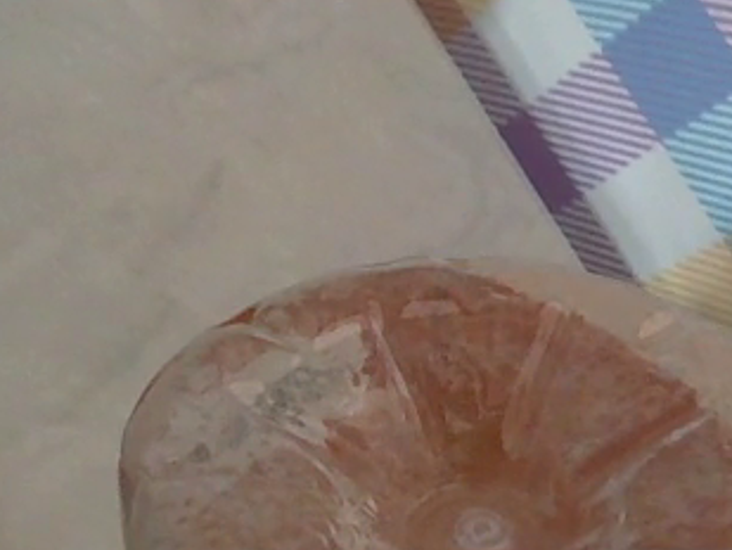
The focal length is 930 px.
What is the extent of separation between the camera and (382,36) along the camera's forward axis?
2.243 feet

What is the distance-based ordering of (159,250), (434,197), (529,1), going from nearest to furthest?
(159,250), (434,197), (529,1)

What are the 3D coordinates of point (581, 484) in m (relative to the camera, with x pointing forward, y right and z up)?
(0.072, 0.017, -0.017)

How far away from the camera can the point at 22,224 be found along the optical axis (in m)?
0.47

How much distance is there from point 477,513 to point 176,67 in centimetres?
52.5

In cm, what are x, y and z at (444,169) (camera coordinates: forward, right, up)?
(66.1, 5.7, 7.5)

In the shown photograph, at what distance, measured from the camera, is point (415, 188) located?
63.5 centimetres

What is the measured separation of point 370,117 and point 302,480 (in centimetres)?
58.2

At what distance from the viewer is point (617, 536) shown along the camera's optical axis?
0.07 meters

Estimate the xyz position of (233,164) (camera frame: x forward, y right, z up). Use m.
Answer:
(0.557, -0.076, 0.065)

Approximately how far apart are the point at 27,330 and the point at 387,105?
30.4 cm

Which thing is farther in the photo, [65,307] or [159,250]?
[159,250]

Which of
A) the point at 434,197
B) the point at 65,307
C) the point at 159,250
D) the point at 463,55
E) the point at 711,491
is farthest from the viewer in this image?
the point at 463,55

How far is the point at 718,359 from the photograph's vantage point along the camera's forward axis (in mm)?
78

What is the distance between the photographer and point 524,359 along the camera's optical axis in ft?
0.27

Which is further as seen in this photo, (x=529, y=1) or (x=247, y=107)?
(x=529, y=1)

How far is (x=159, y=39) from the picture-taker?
1.858 feet

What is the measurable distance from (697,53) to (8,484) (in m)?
0.53

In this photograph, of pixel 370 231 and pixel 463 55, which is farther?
pixel 463 55

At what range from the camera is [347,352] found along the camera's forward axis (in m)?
0.08

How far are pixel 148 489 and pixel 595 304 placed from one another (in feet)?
0.14

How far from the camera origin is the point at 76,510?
426mm
